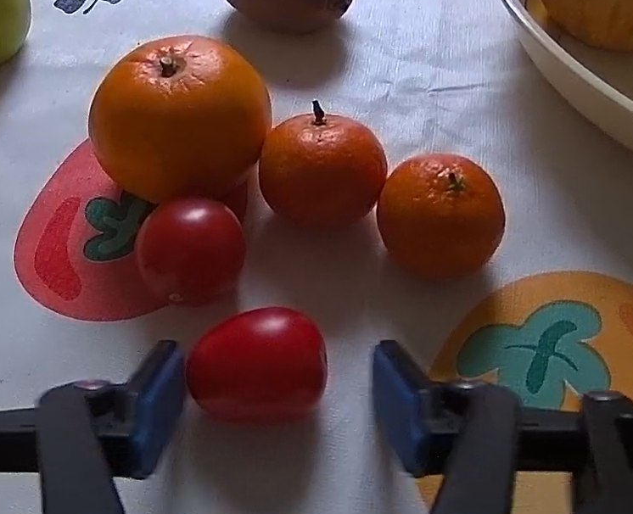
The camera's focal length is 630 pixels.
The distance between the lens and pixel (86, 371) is 172 mm.
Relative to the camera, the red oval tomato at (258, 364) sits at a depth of 131 mm.
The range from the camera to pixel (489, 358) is 172 mm.
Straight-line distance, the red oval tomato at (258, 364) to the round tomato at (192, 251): 50 mm.
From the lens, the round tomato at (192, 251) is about 169 mm away.
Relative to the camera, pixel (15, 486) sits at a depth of 150 mm.
